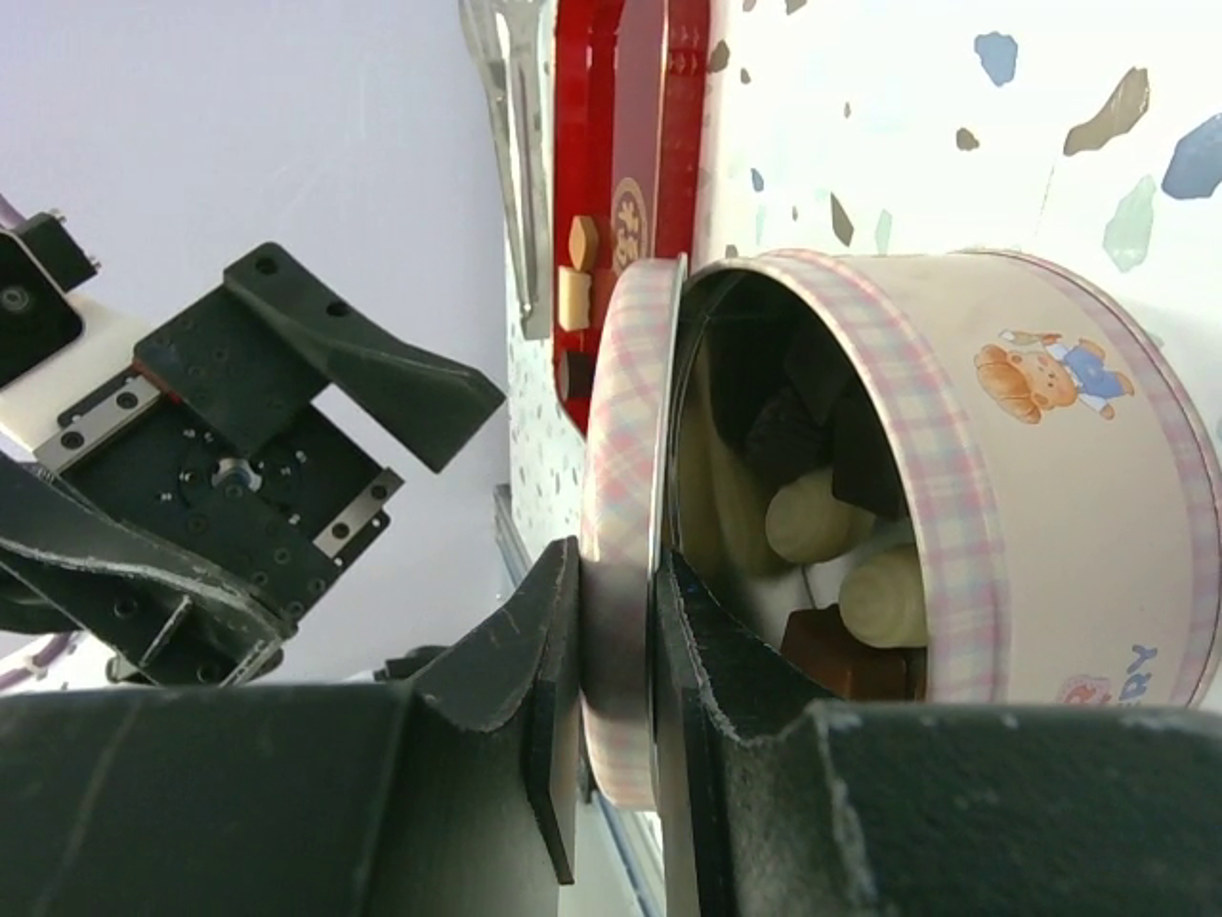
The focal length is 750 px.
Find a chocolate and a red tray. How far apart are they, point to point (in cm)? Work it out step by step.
Chocolate: at (787, 447), depth: about 20.3 cm
Red tray: at (631, 56), depth: about 37.5 cm
Gap in the image plane: about 20.6 cm
Depth gap = 37.5 - 20.3 = 17.2 cm
Total distance = sqrt(gap in the image plane^2 + depth gap^2) = sqrt(20.6^2 + 17.2^2) = 26.8 cm
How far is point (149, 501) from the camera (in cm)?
24.3
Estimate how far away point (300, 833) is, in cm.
3.0
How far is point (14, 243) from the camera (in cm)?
22.8
